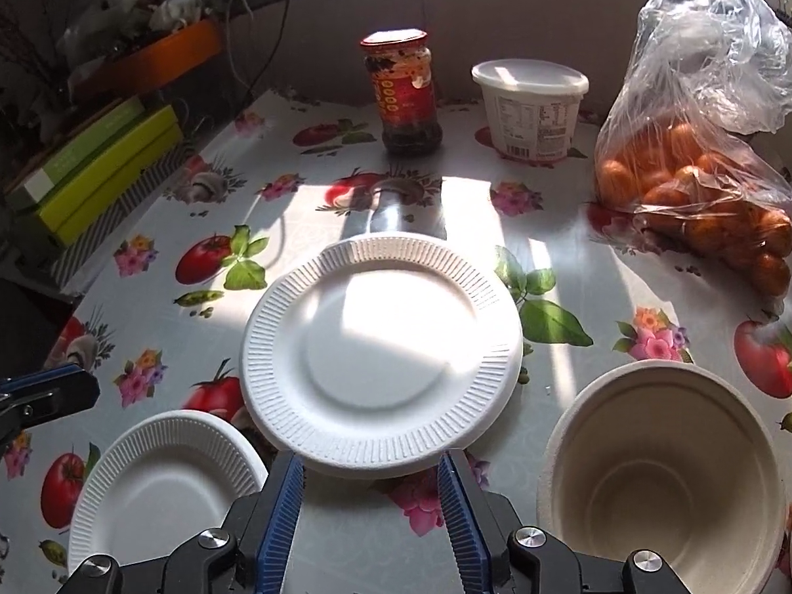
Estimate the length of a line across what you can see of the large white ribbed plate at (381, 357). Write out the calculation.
Actual span ≈ 17.6 cm
Edge pixels: (257, 424), (504, 286)
Apparent span = √((504 - 257)² + (424 - 286)²) = 283 px
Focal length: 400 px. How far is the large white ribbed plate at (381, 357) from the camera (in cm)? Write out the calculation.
Depth = focal length × actual span / apparent span = 400 × 17.6 / 283 = 24.9 cm
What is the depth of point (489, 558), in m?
0.072
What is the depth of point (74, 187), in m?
0.414
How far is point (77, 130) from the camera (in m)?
0.429
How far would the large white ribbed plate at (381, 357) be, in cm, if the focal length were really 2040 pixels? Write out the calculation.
Depth = focal length × actual span / apparent span = 2040 × 17.6 / 283 = 126.9 cm
